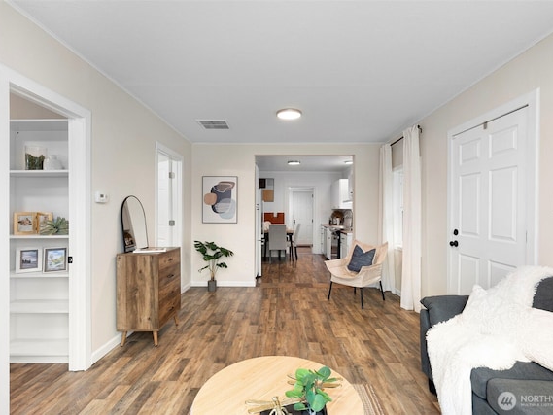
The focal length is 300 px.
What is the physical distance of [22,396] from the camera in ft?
6.96

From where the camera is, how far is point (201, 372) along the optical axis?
2.43m

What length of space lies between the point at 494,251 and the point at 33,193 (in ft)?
13.7

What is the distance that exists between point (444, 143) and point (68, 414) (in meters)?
4.08

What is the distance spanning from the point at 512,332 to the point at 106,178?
10.6 ft

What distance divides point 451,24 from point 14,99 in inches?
143

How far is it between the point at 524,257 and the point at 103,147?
3607 millimetres

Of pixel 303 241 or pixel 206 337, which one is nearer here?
pixel 206 337

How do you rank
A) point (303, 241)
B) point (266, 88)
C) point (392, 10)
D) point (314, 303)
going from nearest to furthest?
point (392, 10) < point (266, 88) < point (314, 303) < point (303, 241)

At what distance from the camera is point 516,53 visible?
7.69ft

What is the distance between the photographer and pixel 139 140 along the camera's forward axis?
11.2 ft

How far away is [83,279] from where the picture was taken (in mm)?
2437

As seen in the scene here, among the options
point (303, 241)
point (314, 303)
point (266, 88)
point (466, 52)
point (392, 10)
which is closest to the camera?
point (392, 10)

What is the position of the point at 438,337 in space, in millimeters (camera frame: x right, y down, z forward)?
(1047, 840, 1953)

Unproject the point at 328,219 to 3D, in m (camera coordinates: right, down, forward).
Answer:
(1.65, 0.37, 9.49)

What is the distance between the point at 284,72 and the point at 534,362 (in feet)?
8.56

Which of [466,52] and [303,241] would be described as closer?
[466,52]

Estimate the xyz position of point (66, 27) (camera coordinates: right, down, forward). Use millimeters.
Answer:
(-1411, -1208, 2031)

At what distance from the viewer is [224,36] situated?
2109 millimetres

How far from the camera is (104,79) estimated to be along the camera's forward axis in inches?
108

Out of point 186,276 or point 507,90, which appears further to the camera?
point 186,276

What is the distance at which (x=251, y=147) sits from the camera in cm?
531

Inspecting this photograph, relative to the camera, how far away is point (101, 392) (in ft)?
7.12
